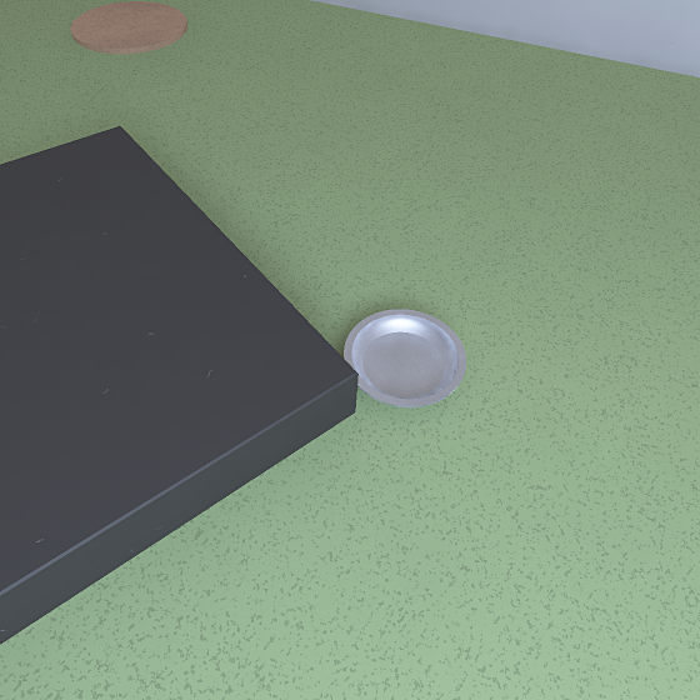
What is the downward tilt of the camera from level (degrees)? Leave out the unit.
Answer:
52
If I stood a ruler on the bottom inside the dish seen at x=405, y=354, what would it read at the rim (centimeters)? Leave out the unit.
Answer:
0.7
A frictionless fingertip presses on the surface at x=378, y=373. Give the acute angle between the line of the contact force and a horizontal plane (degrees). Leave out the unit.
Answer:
90
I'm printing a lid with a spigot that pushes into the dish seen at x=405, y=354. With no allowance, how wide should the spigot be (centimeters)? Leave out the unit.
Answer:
4.9
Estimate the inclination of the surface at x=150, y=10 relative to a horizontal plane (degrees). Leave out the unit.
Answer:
0
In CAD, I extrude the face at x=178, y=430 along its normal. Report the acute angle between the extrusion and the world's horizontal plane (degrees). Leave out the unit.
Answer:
90
